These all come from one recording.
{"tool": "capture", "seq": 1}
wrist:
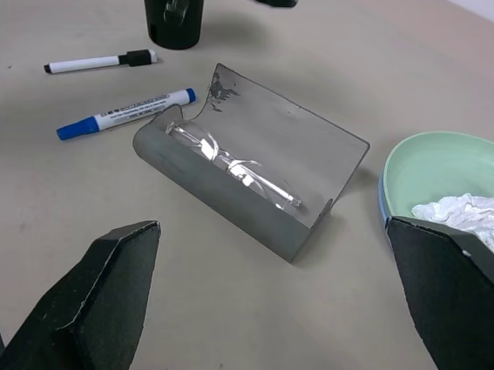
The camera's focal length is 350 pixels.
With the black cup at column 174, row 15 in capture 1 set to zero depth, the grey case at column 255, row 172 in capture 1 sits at -57 millimeters.
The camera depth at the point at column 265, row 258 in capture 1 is 218 millimeters.
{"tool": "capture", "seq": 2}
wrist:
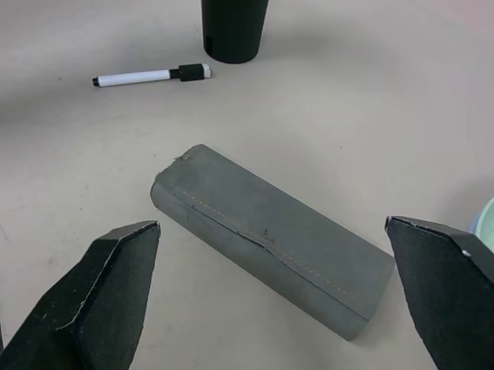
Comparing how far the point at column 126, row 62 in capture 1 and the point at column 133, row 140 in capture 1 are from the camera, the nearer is the point at column 133, row 140 in capture 1.
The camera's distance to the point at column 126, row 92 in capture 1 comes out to 295 millimeters.
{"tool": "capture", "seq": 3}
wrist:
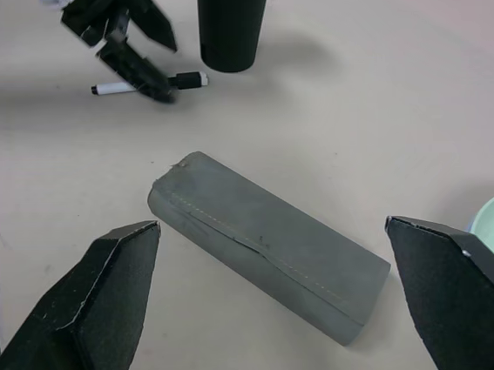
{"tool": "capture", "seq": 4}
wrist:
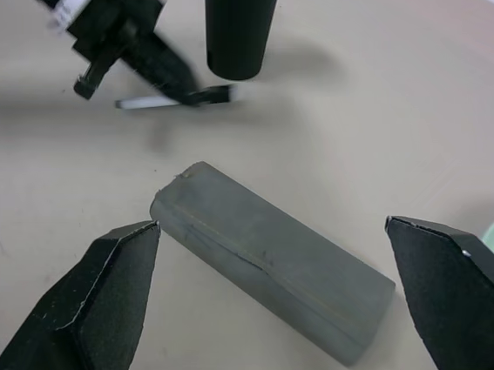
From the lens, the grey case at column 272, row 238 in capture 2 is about 217 millimeters away.
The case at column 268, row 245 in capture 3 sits 217 millimeters from the camera.
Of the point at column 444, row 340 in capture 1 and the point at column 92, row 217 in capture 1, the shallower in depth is the point at column 444, row 340 in capture 1.
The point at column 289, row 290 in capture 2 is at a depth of 202 millimeters.
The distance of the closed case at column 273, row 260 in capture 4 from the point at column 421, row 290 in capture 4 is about 127 millimeters.
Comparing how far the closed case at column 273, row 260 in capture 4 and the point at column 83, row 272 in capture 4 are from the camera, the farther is the closed case at column 273, row 260 in capture 4.
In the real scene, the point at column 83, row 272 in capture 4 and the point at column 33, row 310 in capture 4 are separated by 11 millimeters, point to point.
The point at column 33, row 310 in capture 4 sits 60 millimeters from the camera.
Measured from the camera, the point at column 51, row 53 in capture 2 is 334 millimeters away.
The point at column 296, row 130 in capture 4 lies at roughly 307 millimeters from the camera.
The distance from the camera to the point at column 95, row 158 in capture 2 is 261 millimeters.
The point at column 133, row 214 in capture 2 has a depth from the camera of 234 millimeters.
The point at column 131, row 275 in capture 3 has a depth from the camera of 79 millimeters.
